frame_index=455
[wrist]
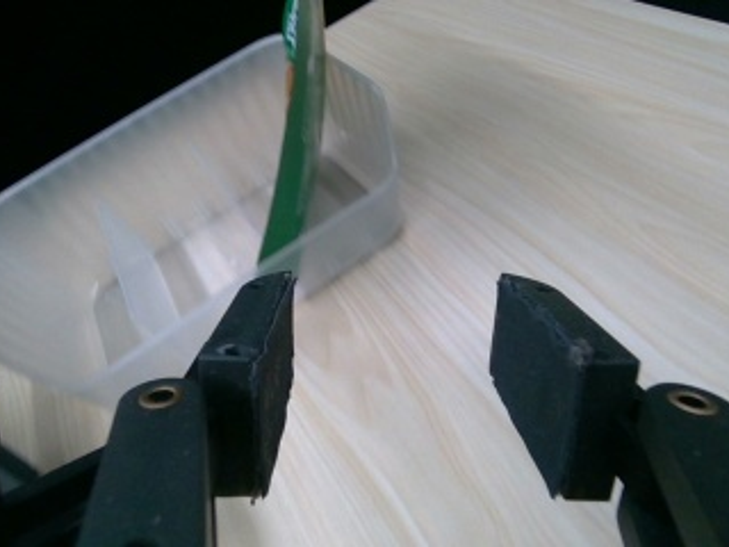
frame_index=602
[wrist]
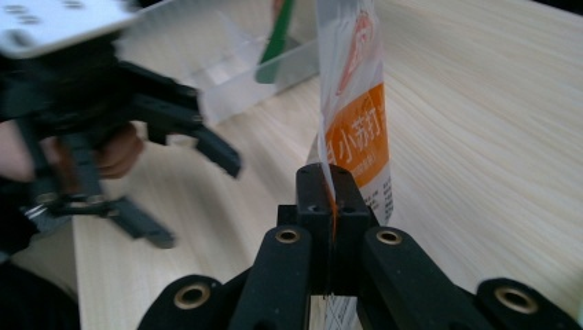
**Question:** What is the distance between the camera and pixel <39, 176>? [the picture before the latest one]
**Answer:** Maybe 11.9 inches.

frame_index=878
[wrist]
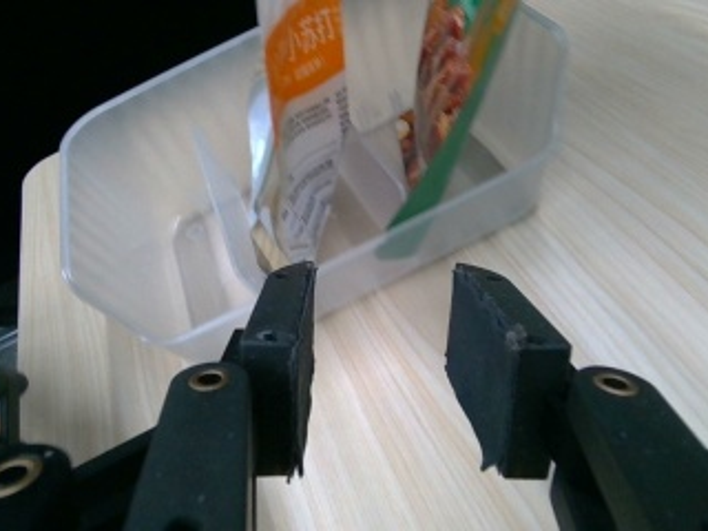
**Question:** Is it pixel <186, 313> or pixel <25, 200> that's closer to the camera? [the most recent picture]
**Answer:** The nearer one is pixel <186, 313>.

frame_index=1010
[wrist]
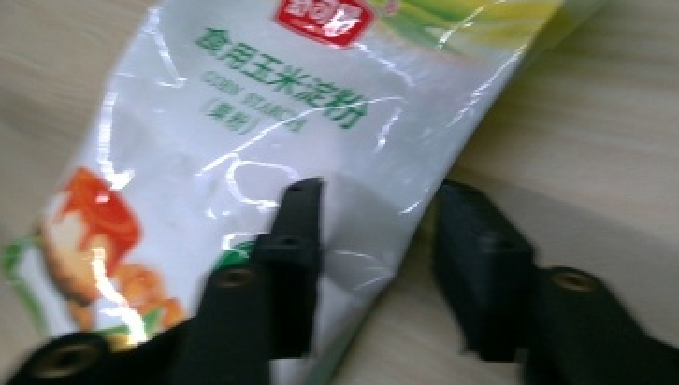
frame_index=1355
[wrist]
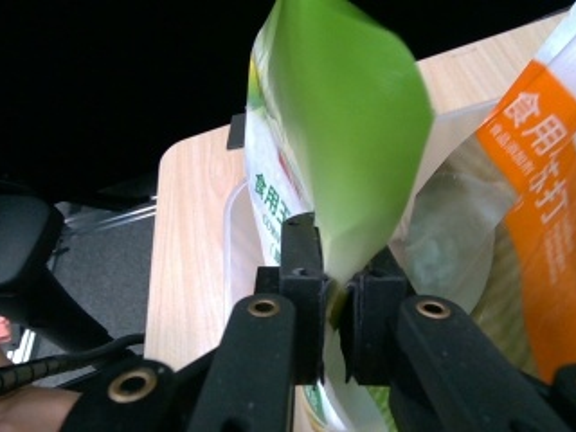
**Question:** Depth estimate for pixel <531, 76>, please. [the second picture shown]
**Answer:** Estimated at 12.1 inches.

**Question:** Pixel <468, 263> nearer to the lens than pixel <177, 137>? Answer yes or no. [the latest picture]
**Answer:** Yes.

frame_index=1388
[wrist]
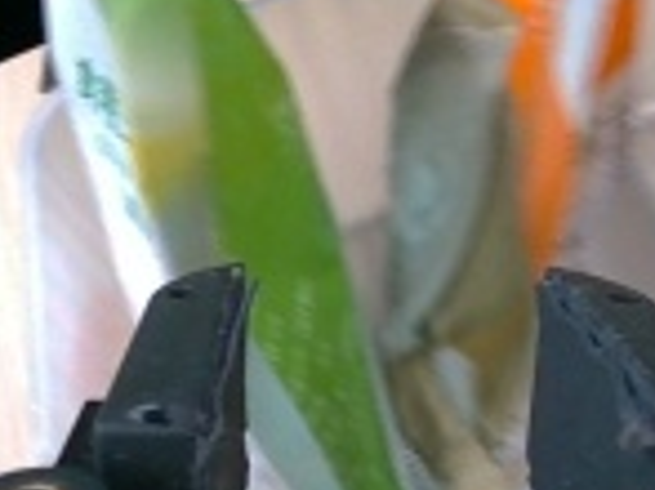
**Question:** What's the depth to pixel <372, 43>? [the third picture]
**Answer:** Its depth is about 11.8 inches.

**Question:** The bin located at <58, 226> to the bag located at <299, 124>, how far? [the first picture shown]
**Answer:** roughly 8.2 inches

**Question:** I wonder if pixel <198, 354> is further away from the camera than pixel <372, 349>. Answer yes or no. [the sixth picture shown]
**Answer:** No.

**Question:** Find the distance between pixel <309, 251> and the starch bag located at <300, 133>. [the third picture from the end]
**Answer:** The distance is about 1.5 inches.

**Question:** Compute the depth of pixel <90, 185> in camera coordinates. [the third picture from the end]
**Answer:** I'd estimate 4.8 inches.

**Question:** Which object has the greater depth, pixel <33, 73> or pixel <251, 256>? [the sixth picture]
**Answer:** That's pixel <33, 73>.

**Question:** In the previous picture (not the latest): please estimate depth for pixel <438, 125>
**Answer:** About 7.9 inches.

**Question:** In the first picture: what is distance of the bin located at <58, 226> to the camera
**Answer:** I'd say 12.7 inches.

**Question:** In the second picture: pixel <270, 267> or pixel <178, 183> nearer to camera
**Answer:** Pixel <270, 267>, I think.

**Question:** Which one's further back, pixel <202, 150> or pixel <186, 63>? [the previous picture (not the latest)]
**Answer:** The more distant is pixel <186, 63>.

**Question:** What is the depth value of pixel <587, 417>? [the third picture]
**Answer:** 2.5 inches.

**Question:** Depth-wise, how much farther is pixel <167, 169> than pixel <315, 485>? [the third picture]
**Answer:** Approximately 3.3 inches.

